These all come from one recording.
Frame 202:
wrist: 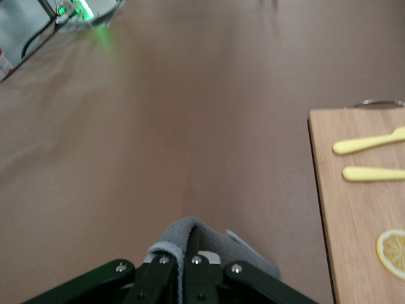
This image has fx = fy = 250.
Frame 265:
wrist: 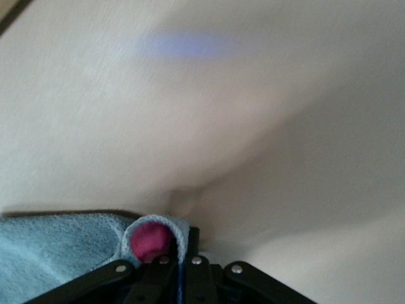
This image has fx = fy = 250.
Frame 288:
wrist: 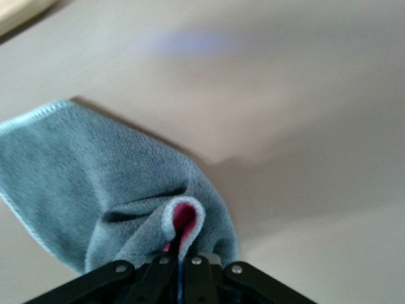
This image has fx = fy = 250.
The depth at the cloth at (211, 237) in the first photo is 17.0 cm.
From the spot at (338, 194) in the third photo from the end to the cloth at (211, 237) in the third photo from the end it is 27.4 cm.
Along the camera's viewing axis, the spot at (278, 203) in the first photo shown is 38.0 cm out.
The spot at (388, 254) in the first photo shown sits 30.6 cm from the camera.
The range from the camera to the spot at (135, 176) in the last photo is 15.5 cm.
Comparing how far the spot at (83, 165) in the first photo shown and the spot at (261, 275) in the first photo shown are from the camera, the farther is the spot at (83, 165) in the first photo shown.
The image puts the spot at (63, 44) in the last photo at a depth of 13.5 cm.
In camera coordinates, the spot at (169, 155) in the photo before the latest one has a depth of 13.9 cm.
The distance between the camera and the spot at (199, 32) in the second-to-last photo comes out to 11.4 cm.
